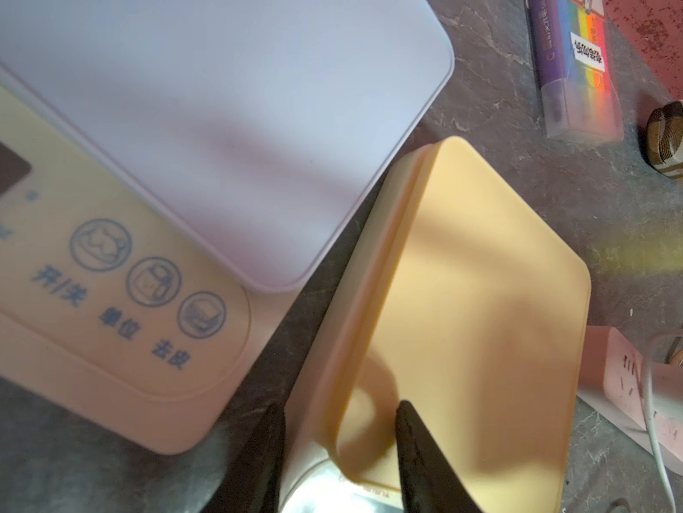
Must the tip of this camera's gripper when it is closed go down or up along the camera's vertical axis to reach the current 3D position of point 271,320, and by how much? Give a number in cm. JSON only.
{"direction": "up", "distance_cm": 3.1}

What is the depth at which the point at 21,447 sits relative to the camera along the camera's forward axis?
0.08m

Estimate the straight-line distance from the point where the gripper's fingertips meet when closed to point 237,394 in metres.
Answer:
0.04

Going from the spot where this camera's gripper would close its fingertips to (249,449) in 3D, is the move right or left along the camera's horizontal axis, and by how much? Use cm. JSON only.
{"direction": "left", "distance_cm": 2.4}

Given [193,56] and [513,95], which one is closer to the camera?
[193,56]

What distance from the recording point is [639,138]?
306 mm

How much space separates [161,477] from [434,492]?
84mm

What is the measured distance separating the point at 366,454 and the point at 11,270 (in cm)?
10.0

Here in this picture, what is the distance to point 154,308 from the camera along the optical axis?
7.7 cm

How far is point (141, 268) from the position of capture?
0.08 metres

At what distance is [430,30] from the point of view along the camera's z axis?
0.385ft

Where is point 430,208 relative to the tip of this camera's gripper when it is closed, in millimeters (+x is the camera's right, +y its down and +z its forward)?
(33, -66, 11)

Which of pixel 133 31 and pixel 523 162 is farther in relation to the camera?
pixel 523 162

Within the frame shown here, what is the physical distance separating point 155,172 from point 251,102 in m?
0.03

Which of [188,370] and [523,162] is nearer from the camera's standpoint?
[188,370]

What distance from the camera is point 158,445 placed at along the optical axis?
76 mm

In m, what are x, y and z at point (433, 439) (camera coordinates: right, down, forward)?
(0.024, 0.046, 0.077)

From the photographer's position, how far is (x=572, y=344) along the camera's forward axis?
0.489 feet

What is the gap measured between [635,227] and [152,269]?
402mm

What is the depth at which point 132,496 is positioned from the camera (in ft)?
0.29

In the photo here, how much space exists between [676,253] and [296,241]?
1.572 feet

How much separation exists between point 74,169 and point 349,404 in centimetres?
9.3

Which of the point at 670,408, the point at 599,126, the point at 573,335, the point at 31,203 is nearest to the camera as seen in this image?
the point at 31,203

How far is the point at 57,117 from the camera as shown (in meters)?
0.06

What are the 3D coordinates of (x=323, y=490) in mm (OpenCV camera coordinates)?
(-6, 67, 89)

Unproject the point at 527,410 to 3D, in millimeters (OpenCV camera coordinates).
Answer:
(81, 63, 126)

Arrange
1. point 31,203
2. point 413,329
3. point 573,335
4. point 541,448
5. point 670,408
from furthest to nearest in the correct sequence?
point 670,408, point 573,335, point 541,448, point 413,329, point 31,203
